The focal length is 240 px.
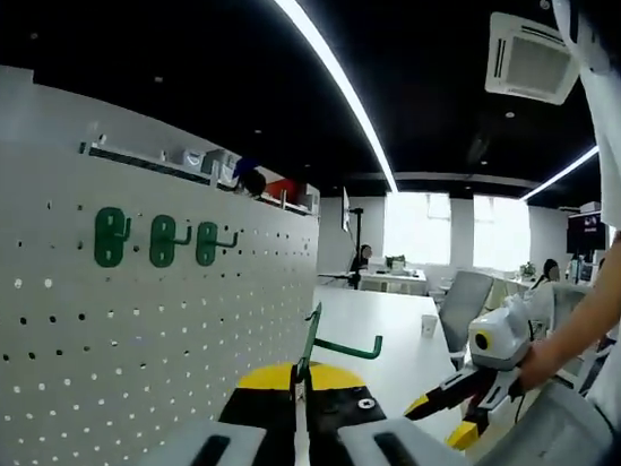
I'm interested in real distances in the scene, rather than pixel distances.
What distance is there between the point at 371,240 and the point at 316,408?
18.561ft

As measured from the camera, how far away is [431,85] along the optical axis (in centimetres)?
207.8

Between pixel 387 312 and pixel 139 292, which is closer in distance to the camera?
pixel 139 292

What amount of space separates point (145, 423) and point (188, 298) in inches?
5.63

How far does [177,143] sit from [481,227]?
604.8cm

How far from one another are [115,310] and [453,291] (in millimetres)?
1444

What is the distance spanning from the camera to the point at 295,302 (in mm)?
395

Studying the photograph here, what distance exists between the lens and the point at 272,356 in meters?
0.331

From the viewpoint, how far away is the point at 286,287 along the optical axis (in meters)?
0.367

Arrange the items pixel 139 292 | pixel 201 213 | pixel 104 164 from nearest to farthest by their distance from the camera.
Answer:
pixel 104 164
pixel 139 292
pixel 201 213

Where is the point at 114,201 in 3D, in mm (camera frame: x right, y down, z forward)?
(-145, -27, 134)

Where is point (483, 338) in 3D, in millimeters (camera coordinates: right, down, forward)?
(203, 116, 203)

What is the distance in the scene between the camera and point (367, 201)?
5716 millimetres

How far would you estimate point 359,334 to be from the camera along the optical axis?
33.92 inches

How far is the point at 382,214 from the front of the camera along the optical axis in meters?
5.516

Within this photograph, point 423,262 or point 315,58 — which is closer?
point 315,58

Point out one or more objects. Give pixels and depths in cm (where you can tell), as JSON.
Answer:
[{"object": "white pegboard", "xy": [101, 348], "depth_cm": 11.3}, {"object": "green hook", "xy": [321, 342]}]

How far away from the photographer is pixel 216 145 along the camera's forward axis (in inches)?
126.64
